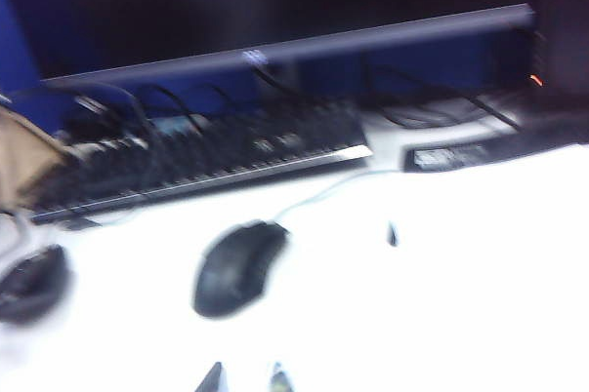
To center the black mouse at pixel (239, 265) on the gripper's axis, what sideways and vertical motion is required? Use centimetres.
3.6 cm left / 16.2 cm down

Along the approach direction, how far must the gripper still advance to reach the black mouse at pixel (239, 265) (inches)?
approximately 8.8 in

